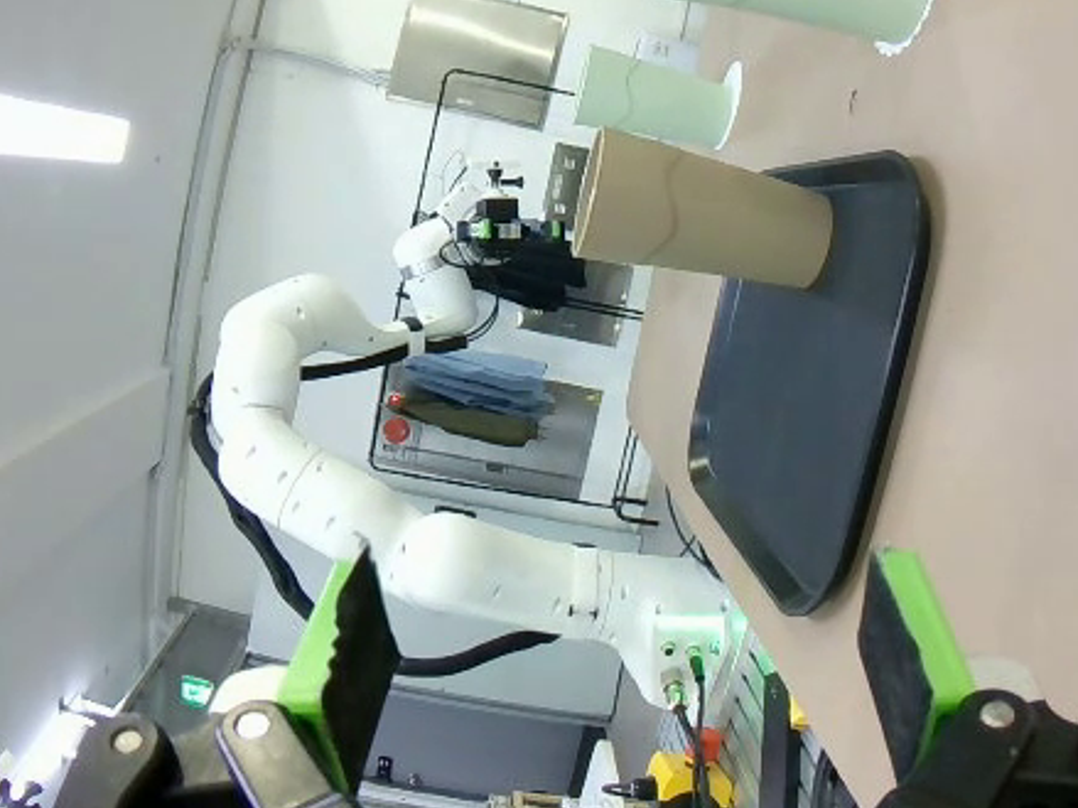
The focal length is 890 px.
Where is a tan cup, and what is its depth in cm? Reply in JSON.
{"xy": [664, 205], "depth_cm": 53.2}
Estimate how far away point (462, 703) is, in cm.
442.0
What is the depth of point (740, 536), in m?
0.589
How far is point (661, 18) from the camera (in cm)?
431.4
